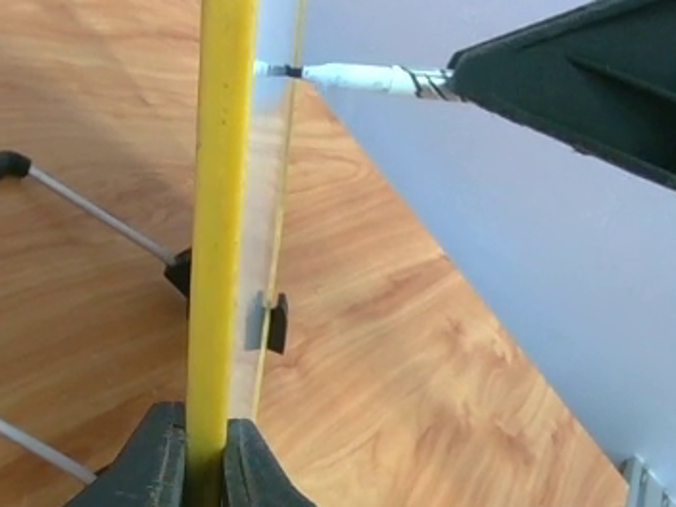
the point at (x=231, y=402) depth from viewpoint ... 11.9 cm
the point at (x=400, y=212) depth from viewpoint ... 76.7 cm
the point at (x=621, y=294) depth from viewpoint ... 80.2 cm
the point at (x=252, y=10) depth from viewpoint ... 9.5 cm
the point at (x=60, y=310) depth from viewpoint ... 34.3 cm
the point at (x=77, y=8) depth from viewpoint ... 54.1 cm
